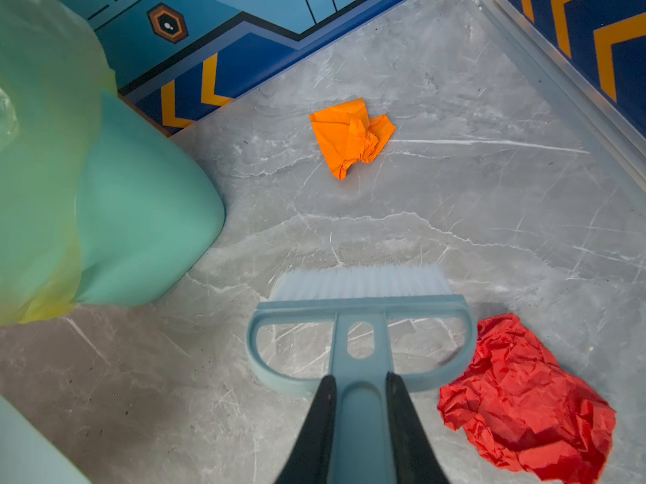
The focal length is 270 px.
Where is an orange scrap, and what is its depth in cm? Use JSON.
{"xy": [352, 135], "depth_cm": 33.3}
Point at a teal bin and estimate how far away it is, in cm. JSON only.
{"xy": [141, 209], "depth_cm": 27.1}
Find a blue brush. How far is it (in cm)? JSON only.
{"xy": [360, 302], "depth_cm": 12.2}
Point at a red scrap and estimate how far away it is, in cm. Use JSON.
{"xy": [524, 401], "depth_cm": 20.4}
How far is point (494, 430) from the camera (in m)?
0.206
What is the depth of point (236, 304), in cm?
32.8
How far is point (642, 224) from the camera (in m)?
0.237
